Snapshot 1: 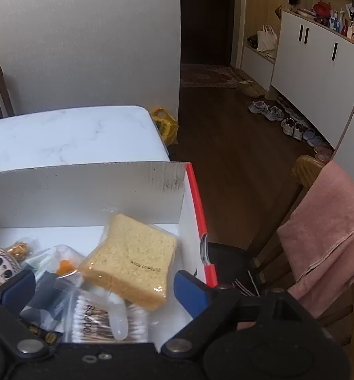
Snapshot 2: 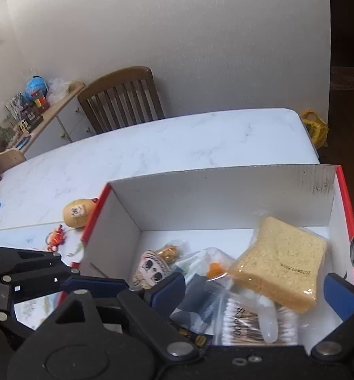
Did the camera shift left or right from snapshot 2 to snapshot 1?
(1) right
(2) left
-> 1
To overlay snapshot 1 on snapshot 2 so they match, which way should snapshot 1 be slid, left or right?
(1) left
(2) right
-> 2
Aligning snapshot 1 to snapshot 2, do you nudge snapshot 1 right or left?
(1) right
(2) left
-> 1
